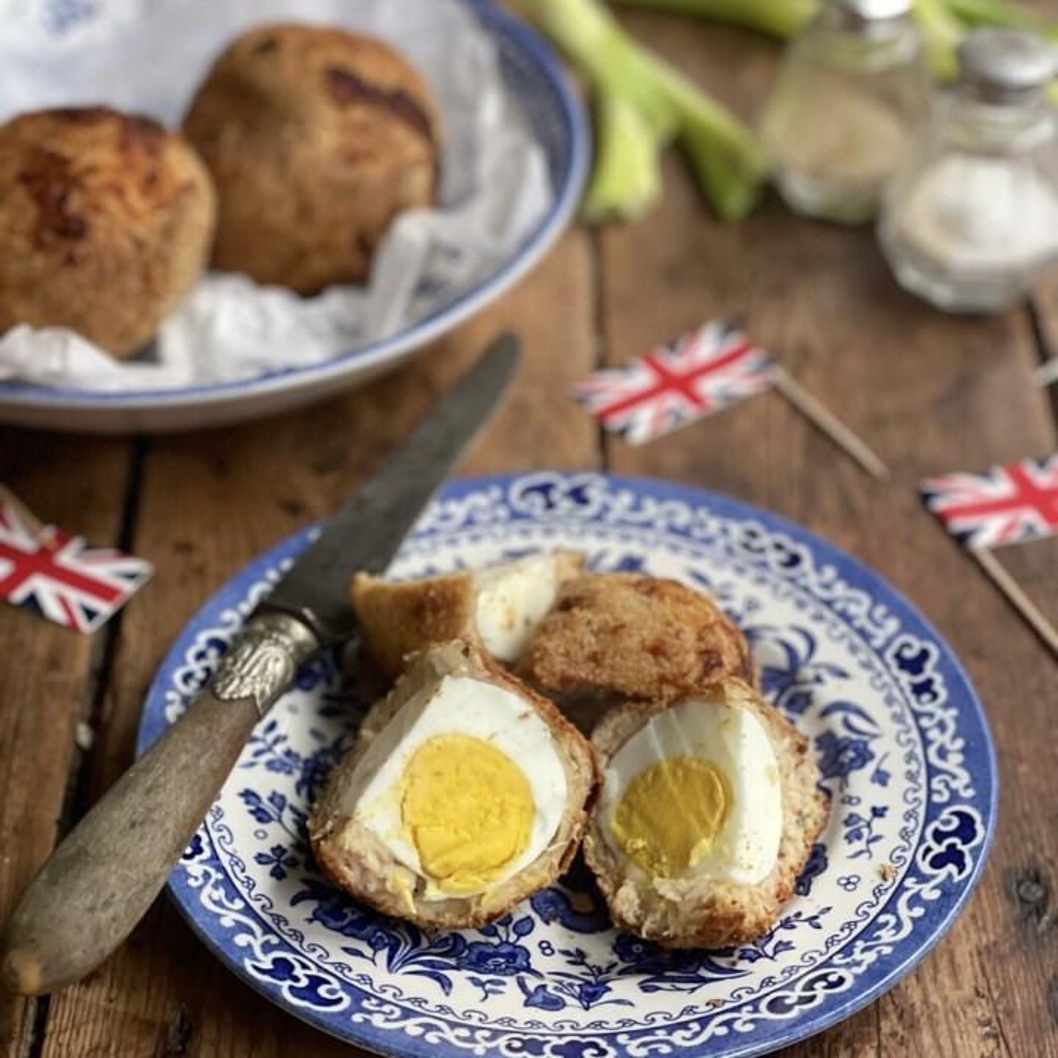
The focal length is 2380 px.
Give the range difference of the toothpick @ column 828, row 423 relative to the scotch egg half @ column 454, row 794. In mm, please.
176

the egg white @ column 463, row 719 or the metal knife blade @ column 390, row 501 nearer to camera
egg white

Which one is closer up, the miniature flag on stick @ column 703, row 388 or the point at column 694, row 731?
point at column 694, row 731

